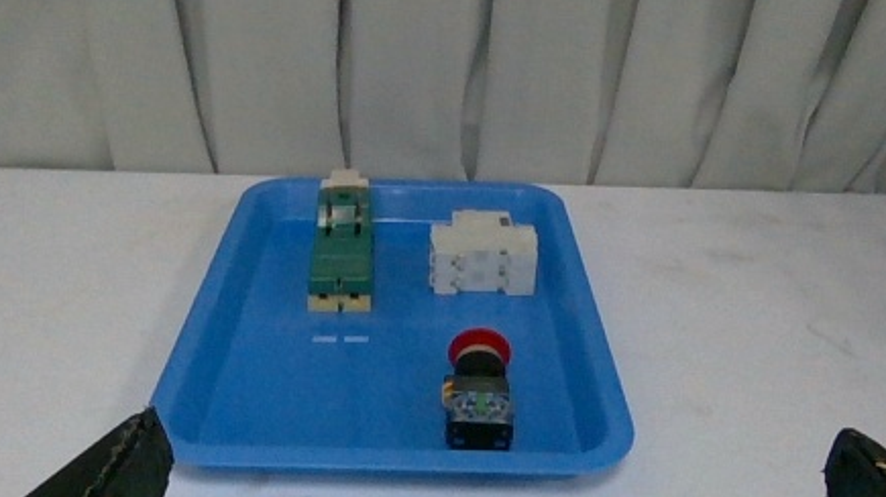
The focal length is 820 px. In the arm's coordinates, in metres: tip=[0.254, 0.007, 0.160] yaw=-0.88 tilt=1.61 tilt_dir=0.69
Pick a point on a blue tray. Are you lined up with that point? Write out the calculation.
Blue tray: at (271, 390)
Going straight down, the gripper lands: below the image
Offset right in the image ≈ -0.087 m
Offset up in the image ≈ 0.323 m
Image right, in the arm's axes = (cos(yaw), sin(yaw)) = (cos(-0.88), sin(-0.88)) = (0.637, -0.771)
Image up, in the arm's axes = (-sin(yaw), cos(yaw)) = (0.771, 0.637)
Move = offset right × image right + offset up × image up = -0.087 × (0.637, -0.771) + 0.323 × (0.771, 0.637) = (0.194, 0.273) m
Target = tip + move = (0.254, 0.007) + (0.194, 0.273) = (0.448, 0.280) m
Length of the move = √(0.194² + 0.273²) = 0.335 m
Lined up (within 0.02 m)? 0.335 ≥ 0.02, so no
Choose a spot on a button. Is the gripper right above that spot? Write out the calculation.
Button: at (475, 385)
Going straight down, the gripper lands: below the image
Offset right in the image ≈ 0.033 m
Offset up in the image ≈ 0.287 m
Image right, in the arm's axes = (cos(yaw), sin(yaw)) = (cos(-0.88), sin(-0.88)) = (0.637, -0.771)
Image up, in the arm's axes = (-sin(yaw), cos(yaw)) = (0.771, 0.637)
Move = offset right × image right + offset up × image up = 0.033 × (0.637, -0.771) + 0.287 × (0.771, 0.637) = (0.242, 0.157) m
Target = tip + move = (0.254, 0.007) + (0.242, 0.157) = (0.496, 0.164) m
Length of the move = √(0.242² + 0.157²) = 0.288 m
Lined up (within 0.02 m)? 0.288 ≥ 0.02, so no
